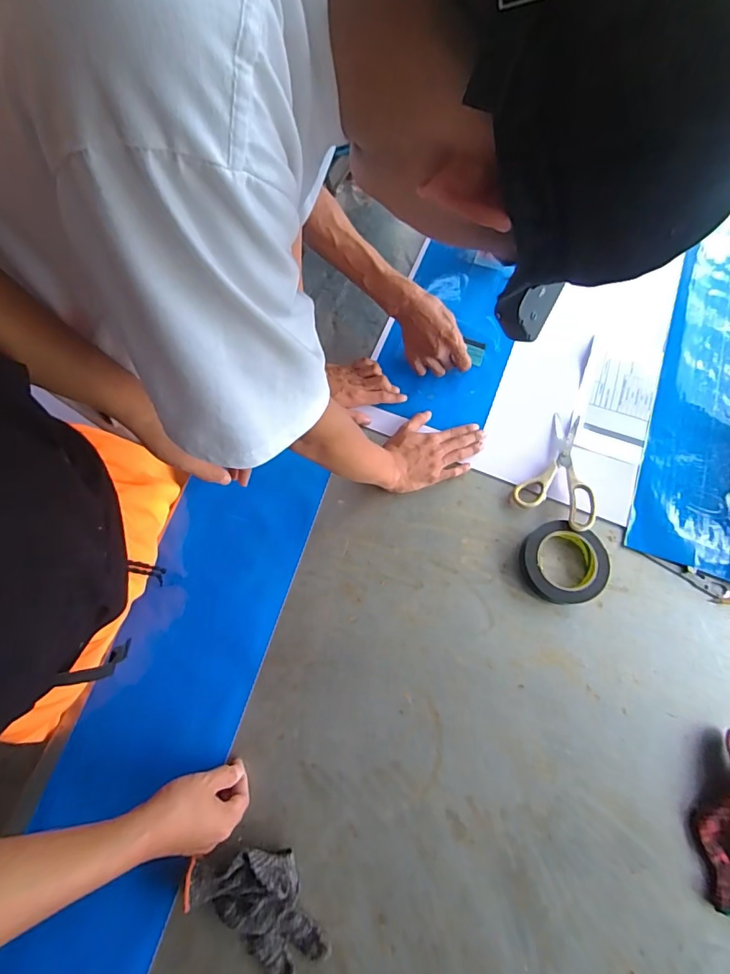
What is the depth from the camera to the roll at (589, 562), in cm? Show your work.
Edge pixels: (518, 562), (610, 562)
True size parallel to the image plane ≈ 12.8 cm
Apparent size = 610 − 518 = 92 px
Focal length ≈ 470 px
Distance = focal length × true size / apparent size = 470 × 12.8 / 92 = 65.4 cm
